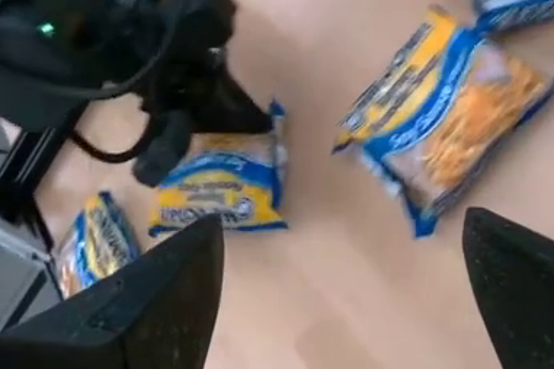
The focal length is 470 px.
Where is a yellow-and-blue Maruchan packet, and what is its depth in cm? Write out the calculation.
Position in the image: (455, 92)
Edge pixels: (380, 178), (495, 47)
Size in pixels = sqrt((495 - 380)**2 + (178 - 47)**2) = 174 px
Real size ~ 11.4 cm
Depth = focal length * real size / size in pixels = 470 * 11.4 / 174 = 30.8 cm
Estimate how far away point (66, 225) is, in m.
0.57
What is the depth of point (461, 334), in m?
0.30
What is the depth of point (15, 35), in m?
0.24
